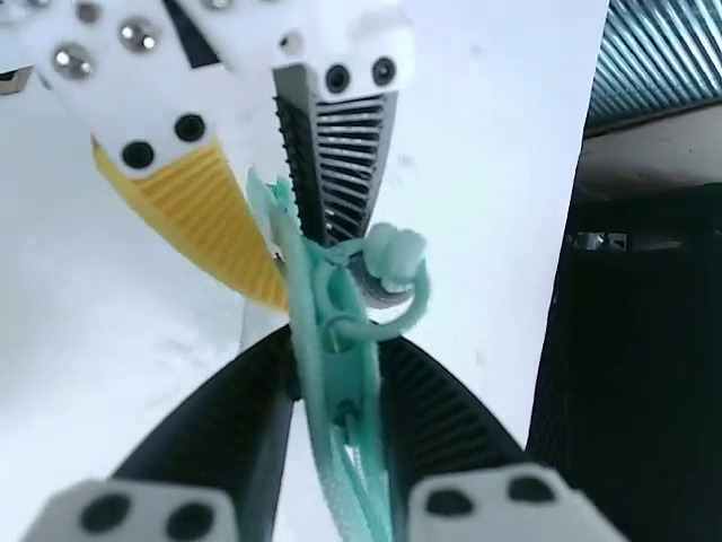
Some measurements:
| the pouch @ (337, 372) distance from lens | 0.118 m |
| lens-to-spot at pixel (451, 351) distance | 0.466 m |
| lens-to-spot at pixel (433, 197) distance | 0.437 m |
